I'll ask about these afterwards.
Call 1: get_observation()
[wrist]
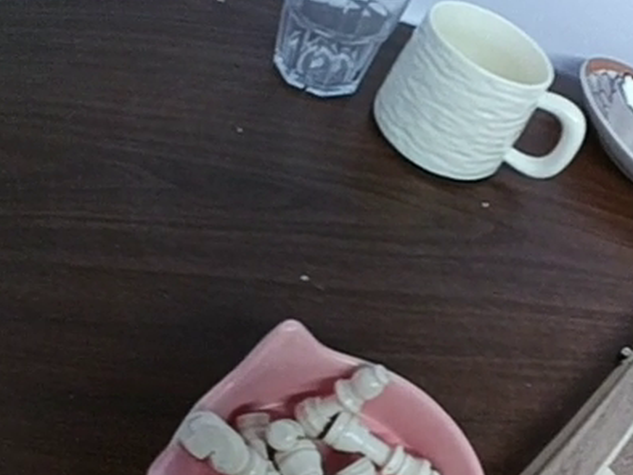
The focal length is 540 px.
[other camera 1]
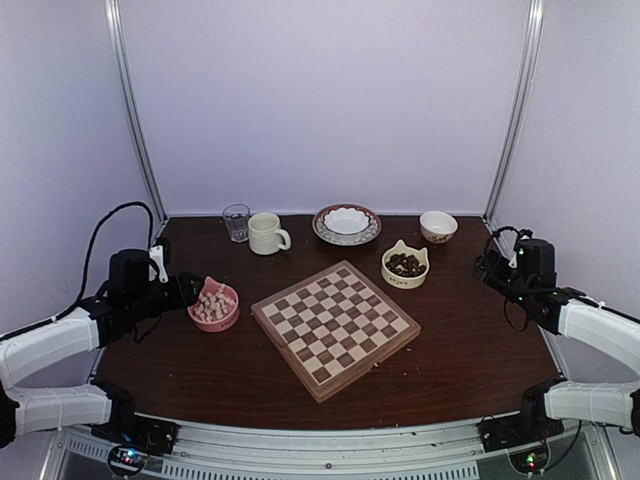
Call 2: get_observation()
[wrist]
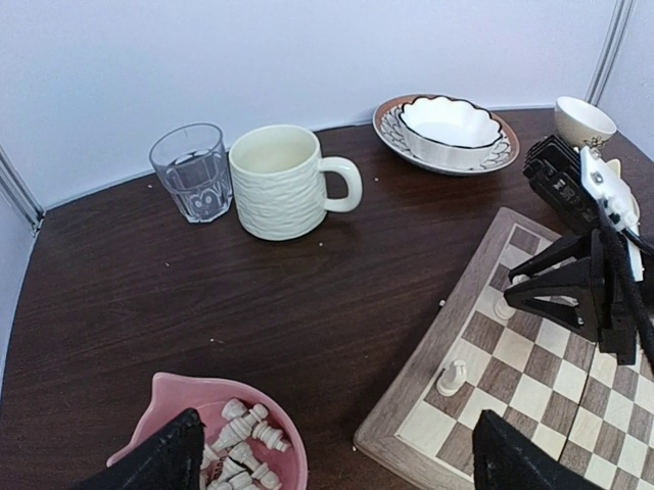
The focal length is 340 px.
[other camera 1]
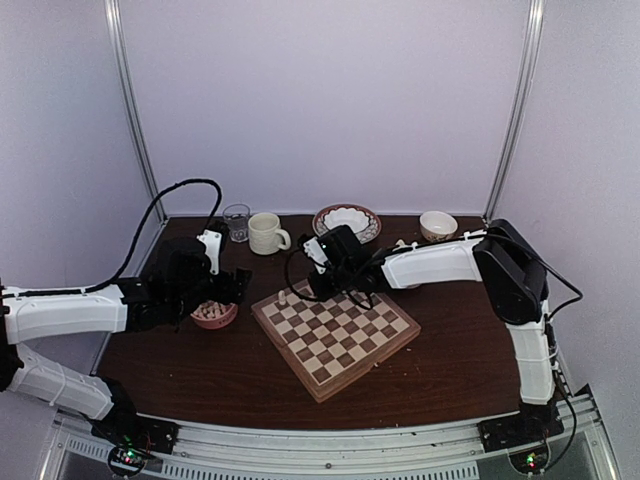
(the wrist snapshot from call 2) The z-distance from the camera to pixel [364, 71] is 46.5 centimetres.
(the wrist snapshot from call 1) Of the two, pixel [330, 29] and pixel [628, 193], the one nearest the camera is pixel [330, 29].
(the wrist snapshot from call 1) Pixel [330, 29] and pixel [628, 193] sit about 29.0 centimetres from each other.
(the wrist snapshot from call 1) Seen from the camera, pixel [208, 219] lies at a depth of 28.5 centimetres.
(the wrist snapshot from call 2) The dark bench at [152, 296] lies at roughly 31.5 centimetres from the camera.
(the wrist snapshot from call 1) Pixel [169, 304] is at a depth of 25.1 centimetres.
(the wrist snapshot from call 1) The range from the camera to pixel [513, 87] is 29.1 centimetres.
